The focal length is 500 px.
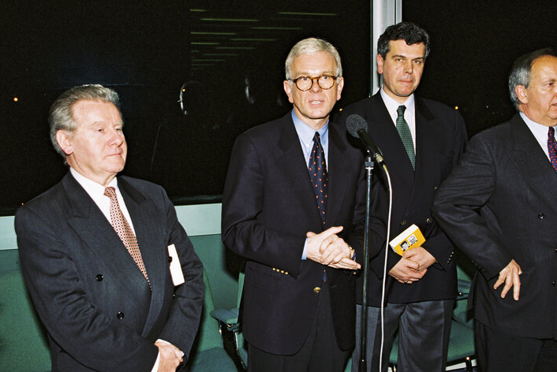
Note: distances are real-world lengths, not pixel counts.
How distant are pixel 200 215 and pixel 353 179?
1.64 meters

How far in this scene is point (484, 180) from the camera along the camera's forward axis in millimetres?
2320

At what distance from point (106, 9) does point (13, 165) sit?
1214mm

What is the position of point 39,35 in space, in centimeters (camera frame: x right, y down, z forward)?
(-156, -98, 323)

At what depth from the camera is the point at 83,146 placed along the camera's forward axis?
70.0 inches

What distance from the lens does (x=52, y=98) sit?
3.25m

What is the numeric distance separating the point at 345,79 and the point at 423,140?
166cm

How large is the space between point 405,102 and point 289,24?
1703 millimetres

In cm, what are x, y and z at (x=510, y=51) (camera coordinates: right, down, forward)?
(203, -117, 436)

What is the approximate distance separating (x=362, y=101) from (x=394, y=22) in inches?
54.8

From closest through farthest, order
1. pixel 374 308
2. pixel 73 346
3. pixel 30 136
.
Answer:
1. pixel 73 346
2. pixel 374 308
3. pixel 30 136

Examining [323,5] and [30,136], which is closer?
[30,136]

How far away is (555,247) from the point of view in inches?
88.5

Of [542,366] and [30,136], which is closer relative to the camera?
[542,366]

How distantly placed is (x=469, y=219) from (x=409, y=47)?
92 cm

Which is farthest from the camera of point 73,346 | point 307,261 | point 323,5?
point 323,5

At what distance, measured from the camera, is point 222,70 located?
3.76 meters

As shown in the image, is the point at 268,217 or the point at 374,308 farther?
the point at 374,308

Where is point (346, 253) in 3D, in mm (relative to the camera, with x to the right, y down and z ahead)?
(261, 259, 1903)

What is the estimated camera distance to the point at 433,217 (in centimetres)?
256

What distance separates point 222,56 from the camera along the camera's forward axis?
12.3 feet

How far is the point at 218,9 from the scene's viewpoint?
3713 mm

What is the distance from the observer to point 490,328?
240 centimetres
